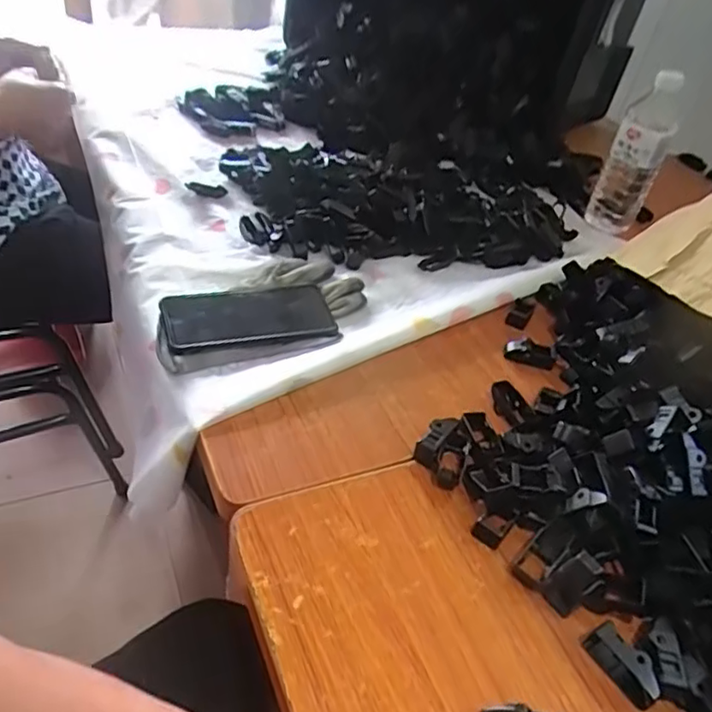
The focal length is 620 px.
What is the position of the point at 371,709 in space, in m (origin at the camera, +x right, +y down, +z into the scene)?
(0.009, 0.210, 0.368)

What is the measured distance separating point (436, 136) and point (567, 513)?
0.674 meters

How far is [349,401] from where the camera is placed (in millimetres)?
552

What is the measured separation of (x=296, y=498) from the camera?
1.530 ft

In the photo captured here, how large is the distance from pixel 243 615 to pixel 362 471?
0.594 ft

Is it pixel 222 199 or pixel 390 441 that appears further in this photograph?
pixel 222 199

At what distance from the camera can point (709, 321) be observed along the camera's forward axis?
0.539 m

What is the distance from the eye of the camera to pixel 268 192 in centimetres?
78.3

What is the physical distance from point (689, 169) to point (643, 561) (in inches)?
36.88

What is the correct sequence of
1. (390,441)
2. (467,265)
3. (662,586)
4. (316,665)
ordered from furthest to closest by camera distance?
1. (467,265)
2. (390,441)
3. (662,586)
4. (316,665)

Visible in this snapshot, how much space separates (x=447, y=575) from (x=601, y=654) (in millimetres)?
111

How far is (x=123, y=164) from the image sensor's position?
0.808 m

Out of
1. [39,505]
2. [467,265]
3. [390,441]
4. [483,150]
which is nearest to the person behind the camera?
[390,441]

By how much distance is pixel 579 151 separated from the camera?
1.065 m

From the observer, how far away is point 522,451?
1.670ft

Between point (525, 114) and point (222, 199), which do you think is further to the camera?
point (525, 114)

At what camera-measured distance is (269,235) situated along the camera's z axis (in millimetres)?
719

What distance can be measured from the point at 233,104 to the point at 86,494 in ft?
2.333

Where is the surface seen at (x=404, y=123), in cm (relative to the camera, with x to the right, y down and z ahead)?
(7.2, -34.4, 91.6)

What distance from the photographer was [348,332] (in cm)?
61.2

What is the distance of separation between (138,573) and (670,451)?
3.120ft

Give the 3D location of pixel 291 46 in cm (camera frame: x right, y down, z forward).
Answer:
(-11.7, -55.9, 111.8)

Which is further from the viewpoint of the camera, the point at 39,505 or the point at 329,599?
the point at 39,505
